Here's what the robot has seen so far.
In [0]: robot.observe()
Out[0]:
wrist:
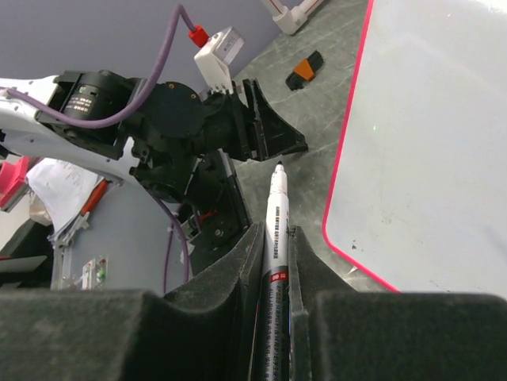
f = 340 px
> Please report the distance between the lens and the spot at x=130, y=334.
Its depth is about 35 mm.
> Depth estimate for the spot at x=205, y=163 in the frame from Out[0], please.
The spot at x=205, y=163 in the frame from Out[0] sits about 642 mm away.
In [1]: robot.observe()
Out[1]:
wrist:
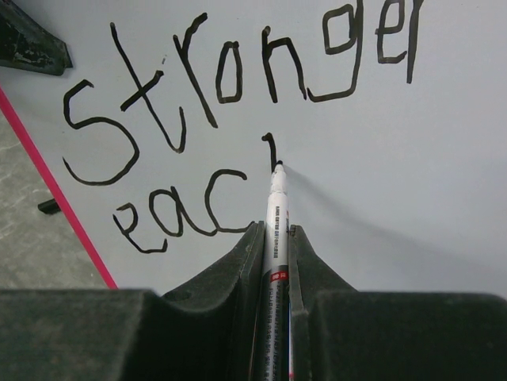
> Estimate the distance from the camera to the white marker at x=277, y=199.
Approximately 157 mm.
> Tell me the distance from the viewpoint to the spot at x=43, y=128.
Somewhere near 188 mm.
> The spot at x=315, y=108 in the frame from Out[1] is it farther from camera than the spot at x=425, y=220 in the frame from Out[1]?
no
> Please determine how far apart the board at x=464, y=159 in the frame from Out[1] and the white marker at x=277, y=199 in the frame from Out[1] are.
Somewhere around 104 mm.
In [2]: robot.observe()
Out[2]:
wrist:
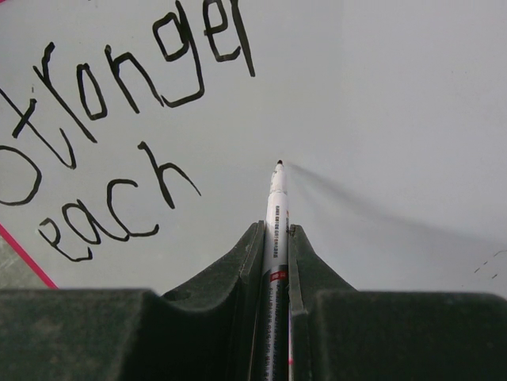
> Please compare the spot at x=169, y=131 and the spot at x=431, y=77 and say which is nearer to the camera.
The spot at x=431, y=77 is closer to the camera.
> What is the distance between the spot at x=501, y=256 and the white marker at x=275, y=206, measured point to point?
Roughly 166 mm.
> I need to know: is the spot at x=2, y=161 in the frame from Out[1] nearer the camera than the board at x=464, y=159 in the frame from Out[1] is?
no
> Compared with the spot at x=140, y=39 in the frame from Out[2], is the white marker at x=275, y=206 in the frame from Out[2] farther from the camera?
no
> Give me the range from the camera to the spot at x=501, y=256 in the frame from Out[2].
I'd estimate 208 mm.
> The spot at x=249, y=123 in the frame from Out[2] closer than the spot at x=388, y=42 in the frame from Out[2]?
no
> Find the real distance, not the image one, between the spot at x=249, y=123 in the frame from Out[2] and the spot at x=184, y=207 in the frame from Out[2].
Around 70 mm, point to point.
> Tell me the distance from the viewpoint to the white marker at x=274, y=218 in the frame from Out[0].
About 145 mm from the camera.
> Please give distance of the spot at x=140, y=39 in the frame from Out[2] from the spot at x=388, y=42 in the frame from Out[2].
Around 125 mm.
